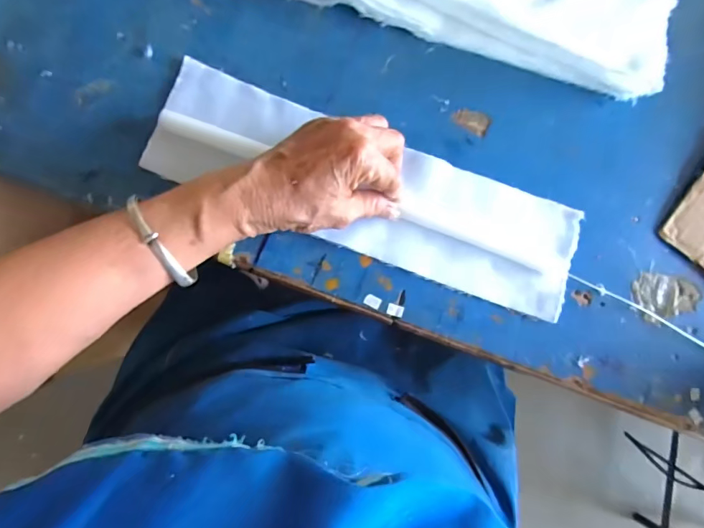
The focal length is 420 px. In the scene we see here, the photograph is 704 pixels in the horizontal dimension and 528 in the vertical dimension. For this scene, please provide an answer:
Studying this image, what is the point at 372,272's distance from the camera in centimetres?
32.0

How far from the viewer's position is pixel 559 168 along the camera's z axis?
34.7 cm

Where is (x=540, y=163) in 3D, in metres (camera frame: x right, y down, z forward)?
(0.156, -0.084, 0.346)

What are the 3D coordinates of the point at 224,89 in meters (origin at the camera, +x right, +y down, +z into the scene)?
(-0.098, -0.134, 0.319)

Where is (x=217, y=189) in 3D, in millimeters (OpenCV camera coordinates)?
(-78, -43, 242)

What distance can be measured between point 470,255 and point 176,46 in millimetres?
277

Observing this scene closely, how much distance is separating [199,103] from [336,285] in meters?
0.172

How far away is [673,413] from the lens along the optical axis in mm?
333

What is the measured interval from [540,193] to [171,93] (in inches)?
11.82

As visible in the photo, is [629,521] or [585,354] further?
[629,521]

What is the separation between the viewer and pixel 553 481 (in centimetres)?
93.7

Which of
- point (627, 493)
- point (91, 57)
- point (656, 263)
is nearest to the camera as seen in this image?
point (91, 57)

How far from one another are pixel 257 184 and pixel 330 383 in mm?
151

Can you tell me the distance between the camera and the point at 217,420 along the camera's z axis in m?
0.240

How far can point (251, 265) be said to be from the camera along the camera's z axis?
0.310m

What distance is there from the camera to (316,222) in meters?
0.263

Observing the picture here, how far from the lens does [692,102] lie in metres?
0.367

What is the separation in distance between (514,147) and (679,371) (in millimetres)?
224

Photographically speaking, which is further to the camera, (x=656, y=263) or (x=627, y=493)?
(x=627, y=493)

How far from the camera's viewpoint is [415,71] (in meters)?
0.340

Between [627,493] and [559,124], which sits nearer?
[559,124]

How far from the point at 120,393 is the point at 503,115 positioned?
399 millimetres

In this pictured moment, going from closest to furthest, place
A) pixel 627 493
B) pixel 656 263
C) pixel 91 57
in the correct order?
1. pixel 91 57
2. pixel 656 263
3. pixel 627 493
